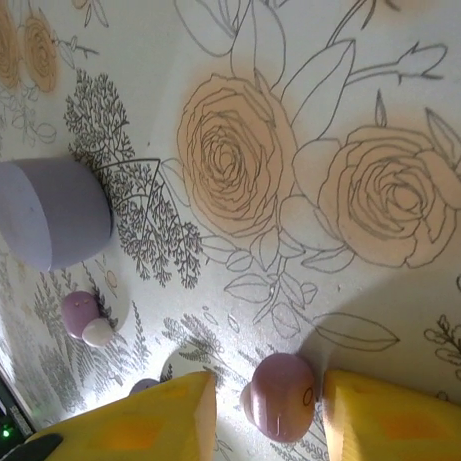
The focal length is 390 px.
If a slot were cut just big enough for the mauve earbud at (283,397) to pass through lying flat, could the lavender case at (48,210) also pass through it?
No.

Centered and lined up on top of the mauve earbud at (283,397), would the lavender case at (48,210) extend past both ends of it?
Yes.

